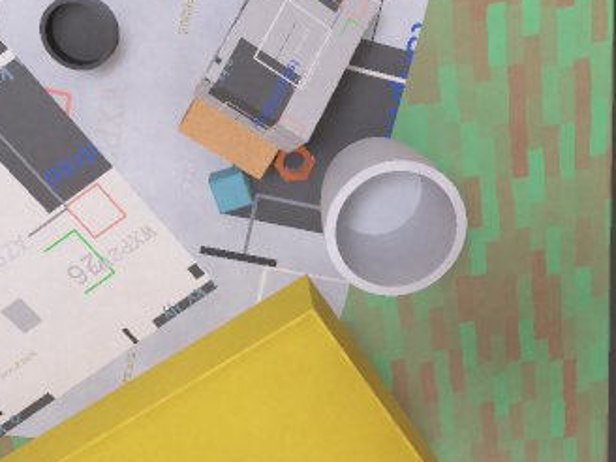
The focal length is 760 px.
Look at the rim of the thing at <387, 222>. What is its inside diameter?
61 millimeters

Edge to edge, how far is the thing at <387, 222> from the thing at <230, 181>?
36 millimeters

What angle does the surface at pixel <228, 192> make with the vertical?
90°

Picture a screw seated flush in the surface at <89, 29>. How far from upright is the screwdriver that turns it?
0°

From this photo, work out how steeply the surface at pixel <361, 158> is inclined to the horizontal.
88°

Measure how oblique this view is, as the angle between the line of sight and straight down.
21°

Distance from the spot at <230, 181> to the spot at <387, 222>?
96 millimeters

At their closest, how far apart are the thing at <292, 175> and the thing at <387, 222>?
9 millimeters

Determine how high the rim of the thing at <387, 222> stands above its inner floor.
64 millimeters

